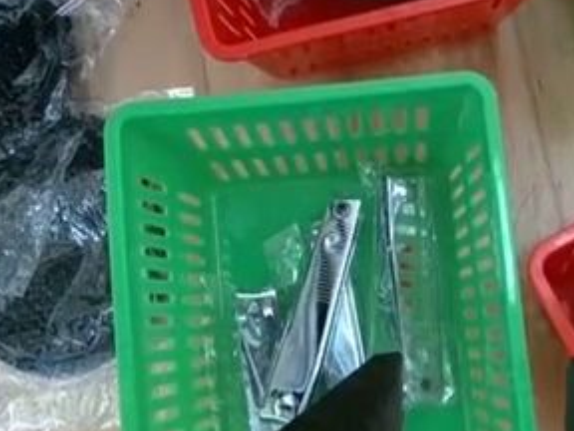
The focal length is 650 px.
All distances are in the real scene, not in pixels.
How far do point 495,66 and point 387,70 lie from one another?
0.135ft

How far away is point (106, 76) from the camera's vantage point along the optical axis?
0.267 meters

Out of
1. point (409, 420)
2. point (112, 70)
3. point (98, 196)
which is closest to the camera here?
point (409, 420)

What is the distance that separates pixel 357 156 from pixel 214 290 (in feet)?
0.226

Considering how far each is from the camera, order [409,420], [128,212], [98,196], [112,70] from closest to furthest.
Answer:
[128,212] → [409,420] → [98,196] → [112,70]

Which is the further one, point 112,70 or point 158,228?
point 112,70

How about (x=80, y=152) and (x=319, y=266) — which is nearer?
(x=319, y=266)

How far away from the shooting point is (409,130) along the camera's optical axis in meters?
0.209

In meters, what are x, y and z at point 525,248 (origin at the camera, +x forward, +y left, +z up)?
(0.228, -0.087, -0.012)

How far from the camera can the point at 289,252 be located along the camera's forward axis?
23.8cm

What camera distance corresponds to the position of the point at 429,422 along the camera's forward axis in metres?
0.220

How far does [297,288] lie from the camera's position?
23.2 cm

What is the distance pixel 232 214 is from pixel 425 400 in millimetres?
96

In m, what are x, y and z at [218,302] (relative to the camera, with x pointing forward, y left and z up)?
(0.237, 0.023, -0.031)

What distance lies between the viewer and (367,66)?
248 millimetres

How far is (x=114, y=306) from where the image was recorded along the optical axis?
0.192 m

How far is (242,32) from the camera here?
221 millimetres

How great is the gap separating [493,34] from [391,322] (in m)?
0.117

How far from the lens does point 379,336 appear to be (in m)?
0.222

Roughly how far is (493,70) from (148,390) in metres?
0.165

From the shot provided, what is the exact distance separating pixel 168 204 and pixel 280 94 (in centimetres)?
5.4

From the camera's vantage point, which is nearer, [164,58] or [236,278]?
[236,278]

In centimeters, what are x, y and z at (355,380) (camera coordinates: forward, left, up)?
(9.2, -1.0, -2.4)
